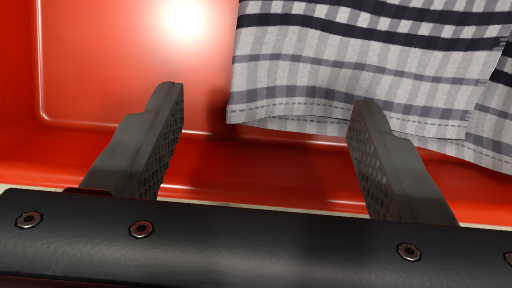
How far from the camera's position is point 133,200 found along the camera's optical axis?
77 mm

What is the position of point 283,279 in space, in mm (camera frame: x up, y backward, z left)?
(-23, -64, -5)

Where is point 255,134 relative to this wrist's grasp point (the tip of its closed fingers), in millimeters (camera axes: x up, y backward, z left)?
(-8, -64, 5)

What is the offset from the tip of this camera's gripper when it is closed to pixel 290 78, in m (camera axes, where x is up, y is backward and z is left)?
(0.023, -0.050, -0.015)

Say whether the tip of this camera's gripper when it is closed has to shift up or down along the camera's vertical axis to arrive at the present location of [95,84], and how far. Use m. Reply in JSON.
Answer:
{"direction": "up", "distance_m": 0.021}

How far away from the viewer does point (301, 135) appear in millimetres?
228

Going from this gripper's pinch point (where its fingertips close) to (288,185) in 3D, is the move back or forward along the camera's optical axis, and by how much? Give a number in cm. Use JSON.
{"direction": "forward", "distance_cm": 2.8}

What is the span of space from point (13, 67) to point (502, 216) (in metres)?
0.265

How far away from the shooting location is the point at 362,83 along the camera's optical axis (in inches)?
8.37

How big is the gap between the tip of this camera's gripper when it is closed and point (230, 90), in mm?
51

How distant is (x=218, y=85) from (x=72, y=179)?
0.302ft

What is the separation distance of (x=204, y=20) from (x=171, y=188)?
0.095m

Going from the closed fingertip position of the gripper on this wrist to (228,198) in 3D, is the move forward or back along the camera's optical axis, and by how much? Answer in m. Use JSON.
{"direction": "forward", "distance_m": 0.025}

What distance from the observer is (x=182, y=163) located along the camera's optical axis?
0.201 meters

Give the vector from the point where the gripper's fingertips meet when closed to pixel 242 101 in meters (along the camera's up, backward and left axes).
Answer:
(0.009, -0.044, 0.012)

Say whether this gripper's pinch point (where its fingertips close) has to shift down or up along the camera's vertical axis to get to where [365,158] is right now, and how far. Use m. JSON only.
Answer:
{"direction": "down", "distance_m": 0.019}

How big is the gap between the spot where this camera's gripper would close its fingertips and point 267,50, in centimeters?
5.5

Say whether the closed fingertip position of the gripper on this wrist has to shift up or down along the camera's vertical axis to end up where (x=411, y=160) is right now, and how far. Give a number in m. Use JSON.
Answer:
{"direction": "down", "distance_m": 0.019}

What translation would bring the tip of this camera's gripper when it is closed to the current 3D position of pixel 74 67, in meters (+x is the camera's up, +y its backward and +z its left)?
(0.030, -0.055, 0.109)

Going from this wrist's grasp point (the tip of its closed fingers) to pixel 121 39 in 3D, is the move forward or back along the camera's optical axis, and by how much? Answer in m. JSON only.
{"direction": "forward", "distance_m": 0.052}
